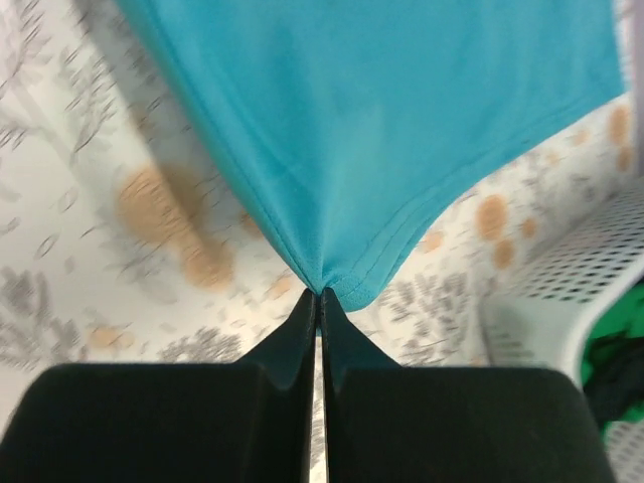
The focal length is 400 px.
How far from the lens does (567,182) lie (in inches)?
15.09

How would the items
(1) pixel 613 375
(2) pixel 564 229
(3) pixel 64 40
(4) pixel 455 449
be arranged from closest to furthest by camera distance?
(4) pixel 455 449
(3) pixel 64 40
(1) pixel 613 375
(2) pixel 564 229

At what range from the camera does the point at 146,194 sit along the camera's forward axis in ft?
0.68

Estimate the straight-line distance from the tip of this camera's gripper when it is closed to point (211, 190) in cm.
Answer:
10.9

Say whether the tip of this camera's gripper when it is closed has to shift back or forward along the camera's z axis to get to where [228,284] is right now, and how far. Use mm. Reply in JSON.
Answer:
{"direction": "forward", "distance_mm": 90}

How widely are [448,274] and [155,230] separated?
0.23 m

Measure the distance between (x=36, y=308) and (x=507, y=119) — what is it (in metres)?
0.35

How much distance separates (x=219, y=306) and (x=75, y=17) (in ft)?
0.53

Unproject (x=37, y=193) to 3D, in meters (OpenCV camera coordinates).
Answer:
(-0.135, -0.025, 0.186)

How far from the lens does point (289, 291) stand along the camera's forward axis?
0.26 m

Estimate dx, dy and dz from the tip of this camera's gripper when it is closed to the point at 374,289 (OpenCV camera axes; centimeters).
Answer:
(4.0, 1.3, 14.1)

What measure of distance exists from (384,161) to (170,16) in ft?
0.51

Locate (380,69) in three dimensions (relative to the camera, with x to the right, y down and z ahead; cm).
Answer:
(3.9, -11.6, 26.0)

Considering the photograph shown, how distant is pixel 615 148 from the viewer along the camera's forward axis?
41.2cm

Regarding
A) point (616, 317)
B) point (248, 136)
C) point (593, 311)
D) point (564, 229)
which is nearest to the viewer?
point (248, 136)

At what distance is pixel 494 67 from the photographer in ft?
1.02

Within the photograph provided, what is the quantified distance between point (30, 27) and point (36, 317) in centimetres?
13.5

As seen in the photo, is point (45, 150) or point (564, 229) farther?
point (564, 229)

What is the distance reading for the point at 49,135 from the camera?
183 millimetres

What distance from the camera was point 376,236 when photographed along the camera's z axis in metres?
0.28

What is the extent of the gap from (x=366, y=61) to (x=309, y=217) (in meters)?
0.11

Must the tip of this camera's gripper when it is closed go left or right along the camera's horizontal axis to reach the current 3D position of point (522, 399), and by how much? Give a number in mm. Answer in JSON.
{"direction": "right", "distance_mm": 18}

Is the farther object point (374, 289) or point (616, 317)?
point (616, 317)

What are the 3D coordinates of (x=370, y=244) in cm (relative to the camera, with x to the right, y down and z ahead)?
(3.5, -0.1, 28.3)

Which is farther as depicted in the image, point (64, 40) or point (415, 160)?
point (415, 160)

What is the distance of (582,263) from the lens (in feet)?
1.02

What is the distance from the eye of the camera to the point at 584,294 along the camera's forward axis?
266 millimetres
